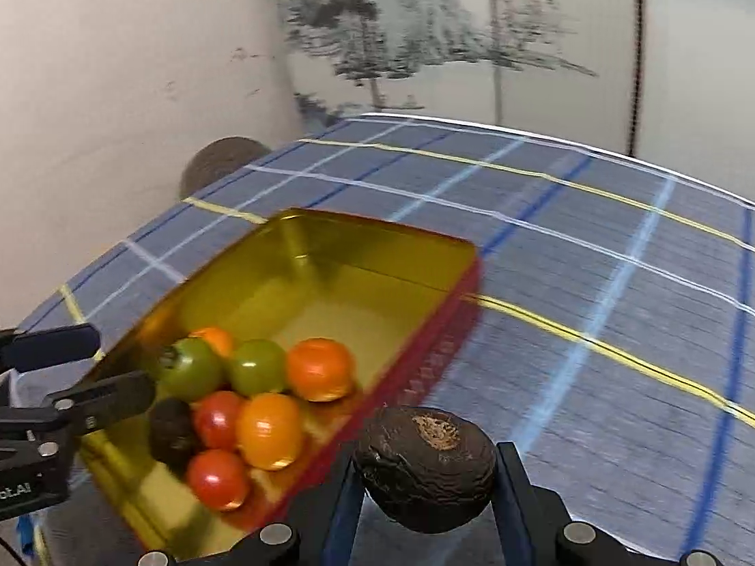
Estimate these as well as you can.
**Which horizontal direction in the frame leads the red fruit near (218, 411) to the dark brown wrinkled fruit near (426, 463)?**
right

**Is the dark brown wrinkled fruit near (426, 463) narrow enough for a parallel gripper with a 6 cm stroke? (yes/no)**
yes

**With the dark brown wrinkled fruit near (426, 463) as the goal, is the required motion of the green tomato near (191, 371) to the left or to the right in the image?**
right

